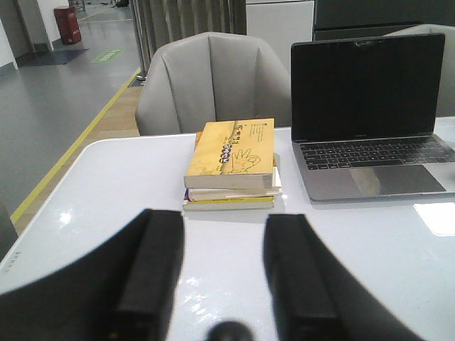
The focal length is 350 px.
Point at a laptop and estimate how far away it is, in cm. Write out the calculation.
Pixel: (365, 142)
Edge pixels: (292, 122), (435, 114)
Span in the image = √((435 − 292)² + (122 − 114)²) = 143 px
True span ≈ 29.8 cm
Distance from the camera = focal length × true span ÷ span in the image = 350 × 29.8 ÷ 143 = 72.9 cm
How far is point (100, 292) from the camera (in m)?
0.073
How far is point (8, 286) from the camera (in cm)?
47.8
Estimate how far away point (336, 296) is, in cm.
7.7
